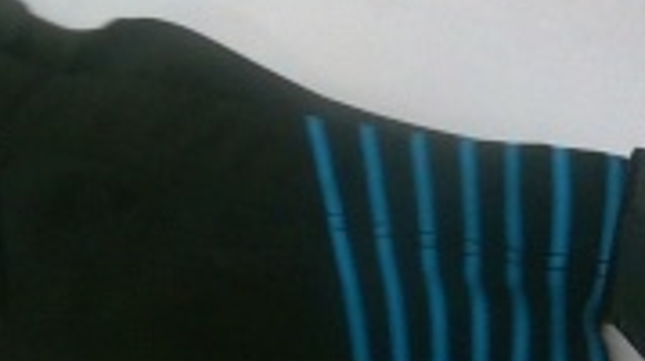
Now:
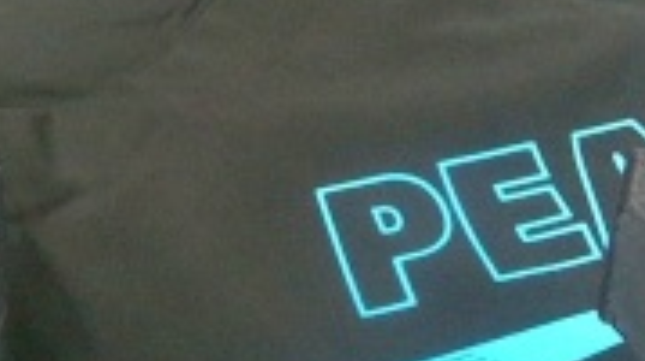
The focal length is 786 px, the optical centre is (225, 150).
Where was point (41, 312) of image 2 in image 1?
out of view
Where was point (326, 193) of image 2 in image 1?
out of view
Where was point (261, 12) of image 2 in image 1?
out of view
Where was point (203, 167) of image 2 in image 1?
out of view
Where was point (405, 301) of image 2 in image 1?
out of view
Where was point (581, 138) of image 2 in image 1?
out of view
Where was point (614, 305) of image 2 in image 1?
on the gripper
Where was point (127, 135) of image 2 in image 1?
out of view
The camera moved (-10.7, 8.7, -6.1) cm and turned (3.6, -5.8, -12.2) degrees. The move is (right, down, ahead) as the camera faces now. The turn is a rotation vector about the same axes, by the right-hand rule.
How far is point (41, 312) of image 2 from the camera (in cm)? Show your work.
Match in image 1: out of view, so can't triangulate
Depth ~ 20.6 cm
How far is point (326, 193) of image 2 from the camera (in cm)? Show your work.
Match in image 1: out of view, so can't triangulate
Depth ~ 21.6 cm
